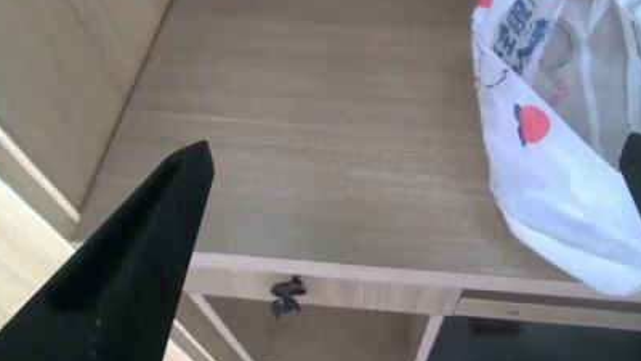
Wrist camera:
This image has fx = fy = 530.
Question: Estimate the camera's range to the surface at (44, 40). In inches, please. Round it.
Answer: That's 15 inches.

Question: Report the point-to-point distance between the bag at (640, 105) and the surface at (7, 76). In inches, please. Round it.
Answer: Somewhere around 20 inches.

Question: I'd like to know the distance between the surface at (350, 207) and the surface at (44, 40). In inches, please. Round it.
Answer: 10 inches or so.

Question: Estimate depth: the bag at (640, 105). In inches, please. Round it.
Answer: I'd estimate 18 inches.

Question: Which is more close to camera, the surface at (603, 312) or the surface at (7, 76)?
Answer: The surface at (7, 76) is closer.

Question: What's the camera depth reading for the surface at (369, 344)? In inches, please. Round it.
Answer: Its depth is about 37 inches.

